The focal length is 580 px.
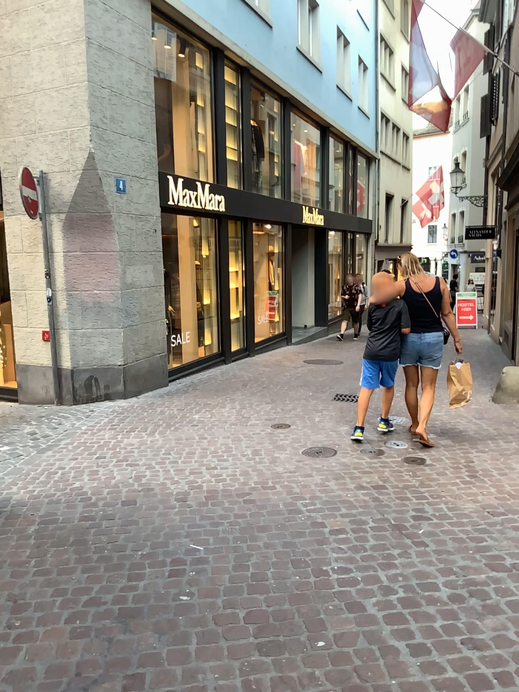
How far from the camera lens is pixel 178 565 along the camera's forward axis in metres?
2.78

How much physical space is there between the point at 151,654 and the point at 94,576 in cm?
69

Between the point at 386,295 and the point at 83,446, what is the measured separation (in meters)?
2.86

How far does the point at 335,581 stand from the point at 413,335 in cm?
268

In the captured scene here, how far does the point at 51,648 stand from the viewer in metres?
2.15

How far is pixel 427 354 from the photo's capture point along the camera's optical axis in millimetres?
4855

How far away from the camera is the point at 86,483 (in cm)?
396

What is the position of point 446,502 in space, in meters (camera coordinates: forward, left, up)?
(3.54, -1.15, -1.01)

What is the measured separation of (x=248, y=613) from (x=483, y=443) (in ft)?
10.2

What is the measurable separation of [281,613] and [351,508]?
4.03ft

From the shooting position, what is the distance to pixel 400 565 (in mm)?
2754

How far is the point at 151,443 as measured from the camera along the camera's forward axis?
4961mm

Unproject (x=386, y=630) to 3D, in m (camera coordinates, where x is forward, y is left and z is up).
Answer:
(2.24, -0.50, -1.13)

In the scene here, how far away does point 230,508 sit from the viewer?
11.5 ft

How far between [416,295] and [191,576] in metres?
3.06

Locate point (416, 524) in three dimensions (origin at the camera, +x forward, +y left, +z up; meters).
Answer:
(3.22, -0.88, -1.04)

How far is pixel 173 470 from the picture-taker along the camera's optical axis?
4230mm

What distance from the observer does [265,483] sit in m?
3.95
